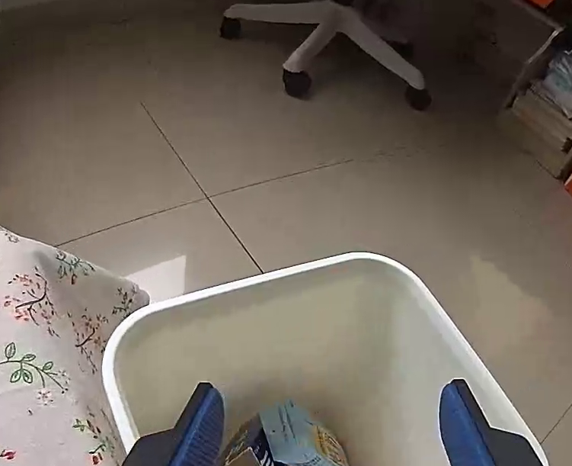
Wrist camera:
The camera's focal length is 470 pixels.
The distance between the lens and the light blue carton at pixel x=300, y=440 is 0.349 m.
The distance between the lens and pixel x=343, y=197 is 0.807 m.
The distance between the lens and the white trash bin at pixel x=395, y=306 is 0.336 m.
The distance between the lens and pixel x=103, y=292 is 0.382 m.
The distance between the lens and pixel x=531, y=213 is 0.926 m.
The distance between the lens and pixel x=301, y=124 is 0.938 m.
